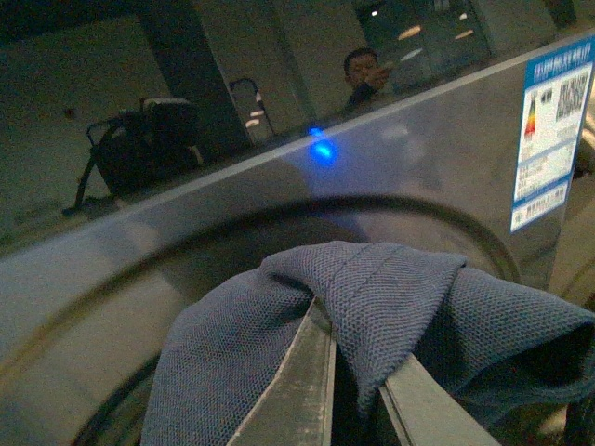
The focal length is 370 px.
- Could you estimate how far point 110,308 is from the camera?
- 186 mm.
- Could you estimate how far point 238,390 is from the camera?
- 100 mm.
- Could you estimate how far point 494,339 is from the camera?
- 82 mm.
